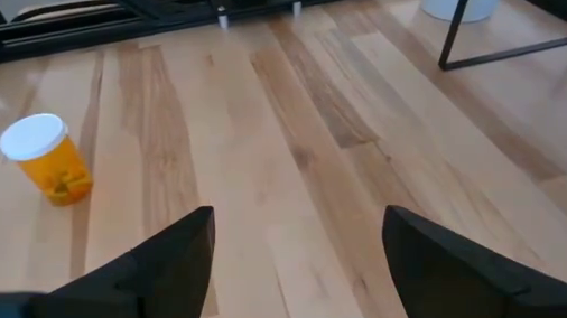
farther from camera: pixel x=266, y=193 or pixel x=378, y=118? pixel x=378, y=118
Pixel x=384, y=146 — depth in centimetres? approx. 33.3 cm
Could you work out the distance between pixel x=180, y=103 and pixel x=260, y=196 in centimetres? approx. 15.6 cm
Compare the depth of pixel x=260, y=196 and pixel x=180, y=103; which is closer to the camera? pixel x=260, y=196
What margin of depth does pixel x=84, y=110 have over pixel x=254, y=261 in centimetres? approx. 12.5 cm
Pixel x=84, y=110 to pixel x=378, y=118, how far in centimetres? approx. 31.0 cm
Quick check: how far is pixel x=384, y=146 from pixel x=266, y=193 in centimetres? approx. 11.8 cm
